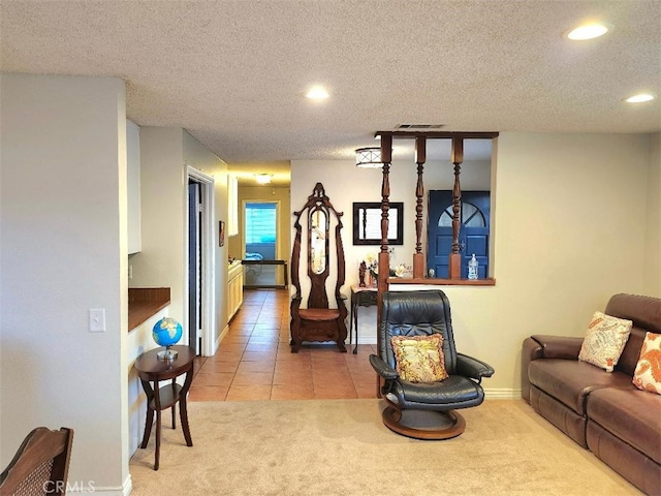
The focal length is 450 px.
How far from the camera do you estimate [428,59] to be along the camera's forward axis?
2.24 m

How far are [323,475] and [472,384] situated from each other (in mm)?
1309

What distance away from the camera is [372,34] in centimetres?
194

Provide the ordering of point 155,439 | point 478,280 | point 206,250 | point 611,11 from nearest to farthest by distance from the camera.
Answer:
point 611,11 → point 155,439 → point 478,280 → point 206,250

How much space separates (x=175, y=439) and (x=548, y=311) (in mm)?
3398

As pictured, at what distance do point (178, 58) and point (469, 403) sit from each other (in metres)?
2.92

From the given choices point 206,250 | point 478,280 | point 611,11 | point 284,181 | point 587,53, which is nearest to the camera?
point 611,11

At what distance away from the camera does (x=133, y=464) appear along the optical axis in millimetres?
2982

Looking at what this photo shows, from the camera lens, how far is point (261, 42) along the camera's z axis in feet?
6.73

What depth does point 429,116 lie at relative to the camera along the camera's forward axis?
3.46 metres

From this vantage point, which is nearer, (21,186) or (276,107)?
(21,186)

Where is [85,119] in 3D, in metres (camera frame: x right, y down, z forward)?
(-1.36, -0.71, 2.52)

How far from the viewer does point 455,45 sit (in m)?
2.07

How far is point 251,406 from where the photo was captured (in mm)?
3959

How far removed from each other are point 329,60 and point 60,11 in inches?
45.6

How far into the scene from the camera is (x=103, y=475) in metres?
2.60

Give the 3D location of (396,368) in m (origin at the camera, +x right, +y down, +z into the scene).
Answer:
(0.53, 0.98, 3.69)

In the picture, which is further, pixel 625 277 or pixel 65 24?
pixel 625 277

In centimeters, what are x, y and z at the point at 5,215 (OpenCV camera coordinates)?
(-177, -18, 247)

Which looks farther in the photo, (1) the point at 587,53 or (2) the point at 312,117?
(2) the point at 312,117

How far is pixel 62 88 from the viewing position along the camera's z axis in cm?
250

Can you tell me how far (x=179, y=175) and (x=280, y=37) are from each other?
230 centimetres

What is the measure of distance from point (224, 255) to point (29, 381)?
3.99 metres
